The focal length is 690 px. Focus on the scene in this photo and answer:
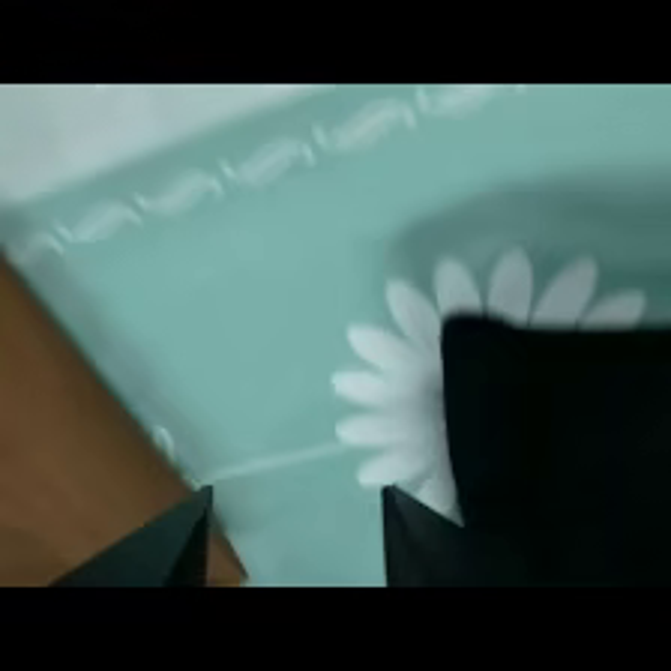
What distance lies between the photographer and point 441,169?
0.241 m

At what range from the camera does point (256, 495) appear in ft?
1.005

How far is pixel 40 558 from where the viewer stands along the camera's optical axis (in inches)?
13.43

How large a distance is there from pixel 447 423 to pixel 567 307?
0.063 metres

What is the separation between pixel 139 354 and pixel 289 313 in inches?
2.75

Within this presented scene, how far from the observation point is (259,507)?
30.8cm

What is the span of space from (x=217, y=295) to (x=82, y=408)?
8.2cm

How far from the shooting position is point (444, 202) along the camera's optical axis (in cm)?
24.5

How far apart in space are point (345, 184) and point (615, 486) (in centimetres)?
15.2

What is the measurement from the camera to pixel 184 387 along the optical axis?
295mm

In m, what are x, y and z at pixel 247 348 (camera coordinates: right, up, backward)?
(-0.018, 0.010, -0.282)

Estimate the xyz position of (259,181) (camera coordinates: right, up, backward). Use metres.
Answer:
(-0.012, 0.072, -0.258)

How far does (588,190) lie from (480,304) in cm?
5.2

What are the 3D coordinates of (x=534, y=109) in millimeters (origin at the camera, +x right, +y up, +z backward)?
(80, 87, -227)

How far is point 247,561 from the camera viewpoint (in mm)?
322

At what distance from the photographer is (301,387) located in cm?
28.3

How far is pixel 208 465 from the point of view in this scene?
0.306 metres

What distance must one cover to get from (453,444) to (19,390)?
0.187m
